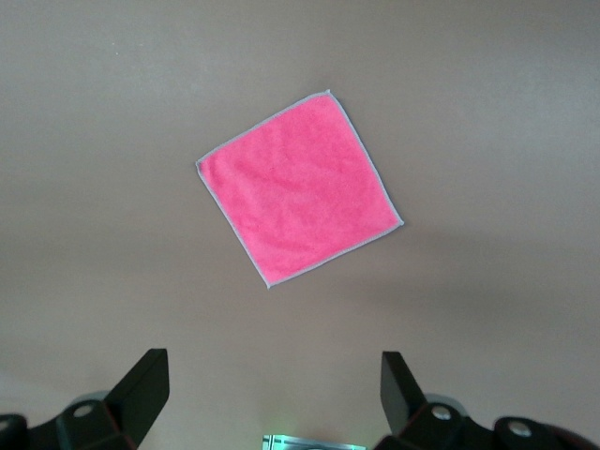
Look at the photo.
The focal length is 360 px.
Could you tell me the width of the towel? [meters] Just the number.
Answer:
0.238
